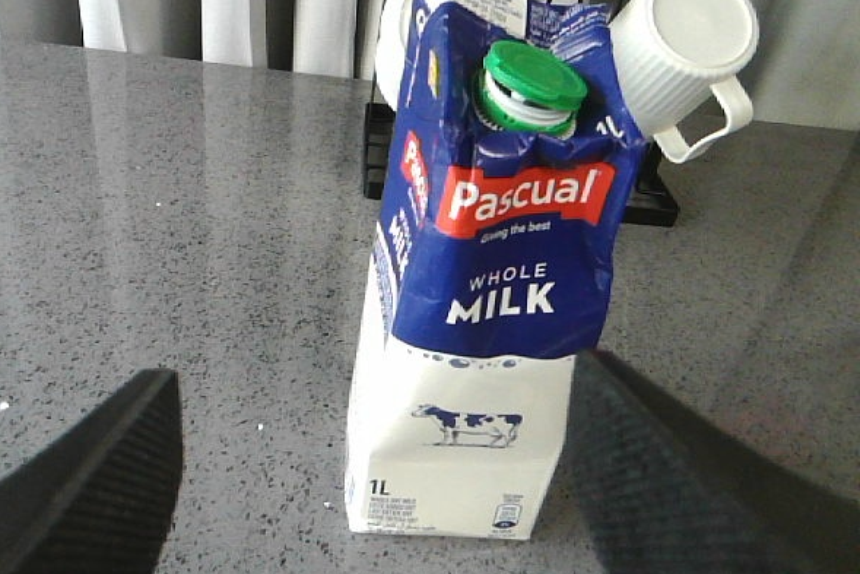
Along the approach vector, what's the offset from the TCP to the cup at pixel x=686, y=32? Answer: 332 millimetres
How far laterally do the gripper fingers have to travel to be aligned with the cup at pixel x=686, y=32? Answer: 175 millimetres to the right
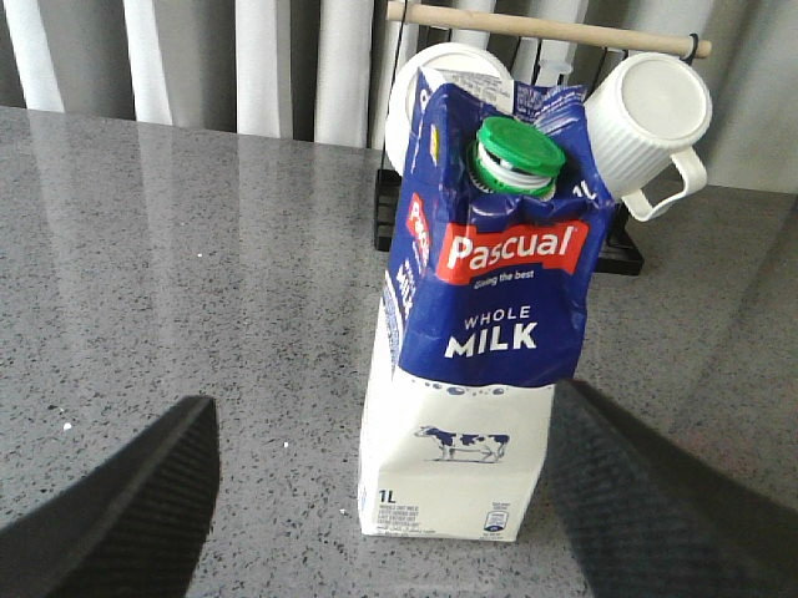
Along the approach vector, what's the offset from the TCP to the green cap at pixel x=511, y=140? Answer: 103 millimetres
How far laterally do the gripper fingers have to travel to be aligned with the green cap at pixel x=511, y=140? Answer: 38 millimetres to the right
